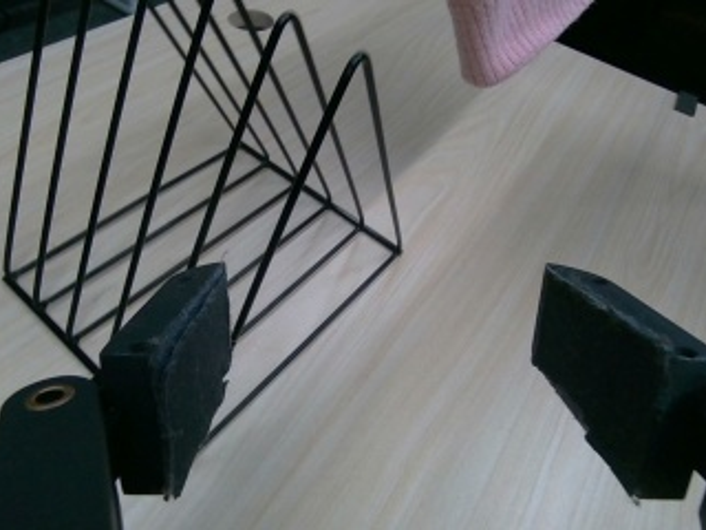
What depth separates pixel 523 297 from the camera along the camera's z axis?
0.34 metres

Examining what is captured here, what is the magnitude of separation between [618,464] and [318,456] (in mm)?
197

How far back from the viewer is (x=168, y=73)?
433 millimetres

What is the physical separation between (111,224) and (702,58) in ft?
4.78

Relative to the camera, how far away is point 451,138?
0.43 meters

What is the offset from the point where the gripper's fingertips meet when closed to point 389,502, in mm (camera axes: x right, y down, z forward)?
(11, 112, 127)

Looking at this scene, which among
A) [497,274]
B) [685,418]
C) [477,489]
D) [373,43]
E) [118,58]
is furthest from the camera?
[373,43]

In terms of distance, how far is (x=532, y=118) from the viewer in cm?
47.5

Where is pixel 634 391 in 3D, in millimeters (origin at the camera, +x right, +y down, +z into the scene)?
(41, 19, 70)

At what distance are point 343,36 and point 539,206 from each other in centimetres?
28.4

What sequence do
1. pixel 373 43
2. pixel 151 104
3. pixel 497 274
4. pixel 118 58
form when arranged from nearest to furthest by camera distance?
pixel 497 274 → pixel 151 104 → pixel 118 58 → pixel 373 43

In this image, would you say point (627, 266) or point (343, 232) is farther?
point (627, 266)

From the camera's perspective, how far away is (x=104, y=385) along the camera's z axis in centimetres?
6.7

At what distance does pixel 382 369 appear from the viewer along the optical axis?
0.932 ft

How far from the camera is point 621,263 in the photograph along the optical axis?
0.37 meters

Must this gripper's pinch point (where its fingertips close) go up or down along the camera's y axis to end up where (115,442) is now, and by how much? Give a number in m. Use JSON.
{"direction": "down", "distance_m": 0.019}

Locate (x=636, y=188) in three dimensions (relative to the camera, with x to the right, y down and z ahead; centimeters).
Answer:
(25.2, -6.8, 42.9)

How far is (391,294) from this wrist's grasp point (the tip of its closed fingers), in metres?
0.21

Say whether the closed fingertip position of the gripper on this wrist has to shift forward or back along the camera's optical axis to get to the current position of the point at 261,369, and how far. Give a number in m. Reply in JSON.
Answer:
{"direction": "forward", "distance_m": 0.158}

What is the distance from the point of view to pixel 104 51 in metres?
0.44

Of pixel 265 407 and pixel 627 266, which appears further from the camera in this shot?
pixel 627 266

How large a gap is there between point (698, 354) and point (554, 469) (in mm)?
231

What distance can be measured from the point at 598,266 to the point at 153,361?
366 mm

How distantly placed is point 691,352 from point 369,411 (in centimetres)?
21.6

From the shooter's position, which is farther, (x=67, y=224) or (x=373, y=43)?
(x=373, y=43)

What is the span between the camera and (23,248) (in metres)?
0.30

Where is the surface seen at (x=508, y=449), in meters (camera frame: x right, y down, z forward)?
(0.086, 0.102, 0.267)
